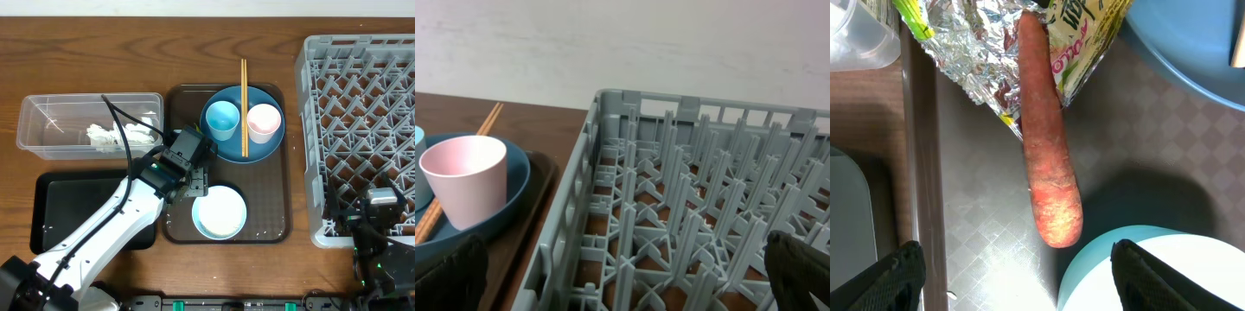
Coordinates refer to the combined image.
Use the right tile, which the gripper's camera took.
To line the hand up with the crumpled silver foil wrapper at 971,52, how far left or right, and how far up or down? Left 2.5 centimetres, up 5.5 centimetres.
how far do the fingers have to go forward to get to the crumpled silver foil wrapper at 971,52 9.5 centimetres.
